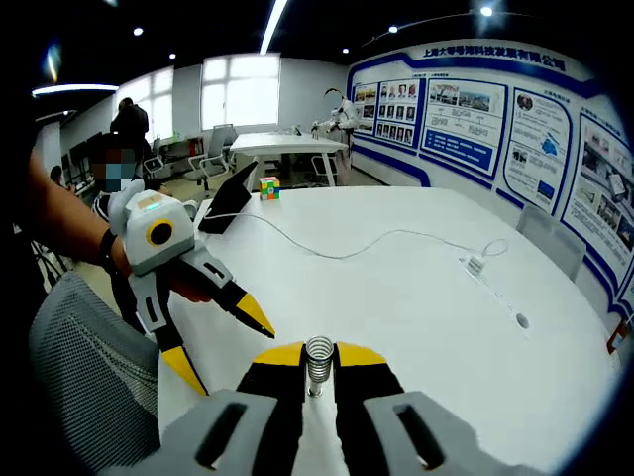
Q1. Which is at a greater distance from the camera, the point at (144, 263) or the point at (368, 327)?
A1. point at (368, 327)

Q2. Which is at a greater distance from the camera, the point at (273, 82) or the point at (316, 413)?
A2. point at (273, 82)

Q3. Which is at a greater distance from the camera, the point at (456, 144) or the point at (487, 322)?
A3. point at (456, 144)

